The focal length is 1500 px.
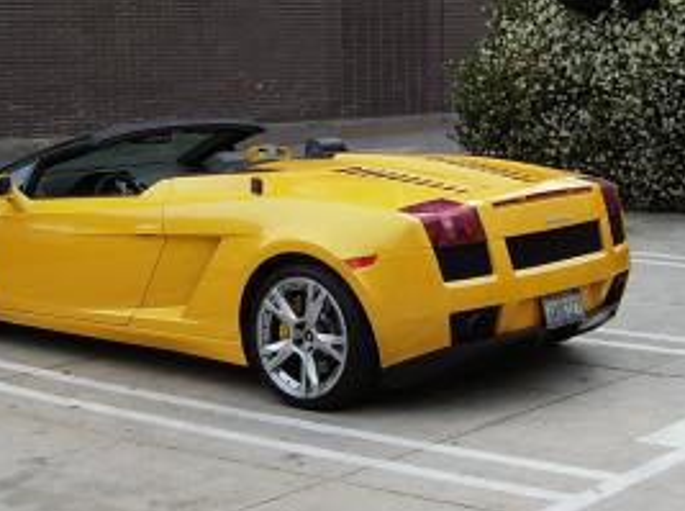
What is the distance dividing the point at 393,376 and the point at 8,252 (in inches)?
102

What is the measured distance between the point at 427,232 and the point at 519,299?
1.90 feet

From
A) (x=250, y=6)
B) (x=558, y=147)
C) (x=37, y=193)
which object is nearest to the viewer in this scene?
(x=37, y=193)

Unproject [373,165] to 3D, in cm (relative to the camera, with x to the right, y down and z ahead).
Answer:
(15, -45, 750)

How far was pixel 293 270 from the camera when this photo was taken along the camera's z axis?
6825mm

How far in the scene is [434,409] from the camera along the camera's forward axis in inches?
274

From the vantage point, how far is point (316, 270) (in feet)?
22.1

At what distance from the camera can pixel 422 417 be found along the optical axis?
22.4 ft

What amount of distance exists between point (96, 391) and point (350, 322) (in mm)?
1494

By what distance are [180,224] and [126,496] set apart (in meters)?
1.94

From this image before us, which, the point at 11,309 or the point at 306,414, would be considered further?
the point at 11,309

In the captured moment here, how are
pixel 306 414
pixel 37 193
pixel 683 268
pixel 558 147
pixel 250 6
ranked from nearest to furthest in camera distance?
1. pixel 306 414
2. pixel 37 193
3. pixel 683 268
4. pixel 558 147
5. pixel 250 6

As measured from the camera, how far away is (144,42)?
21291 mm

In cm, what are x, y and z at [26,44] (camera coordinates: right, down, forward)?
(-421, -280, 1982)

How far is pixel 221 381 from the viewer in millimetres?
7555

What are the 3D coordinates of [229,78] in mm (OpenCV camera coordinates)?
(-1720, -2692, 22702)

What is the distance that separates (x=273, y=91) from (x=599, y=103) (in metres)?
10.0

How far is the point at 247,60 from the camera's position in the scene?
2296 centimetres

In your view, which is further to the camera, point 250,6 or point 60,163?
point 250,6

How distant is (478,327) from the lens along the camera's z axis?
264 inches

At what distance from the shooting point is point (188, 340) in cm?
732

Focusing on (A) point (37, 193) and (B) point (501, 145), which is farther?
(B) point (501, 145)

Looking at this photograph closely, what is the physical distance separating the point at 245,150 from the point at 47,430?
2428 millimetres
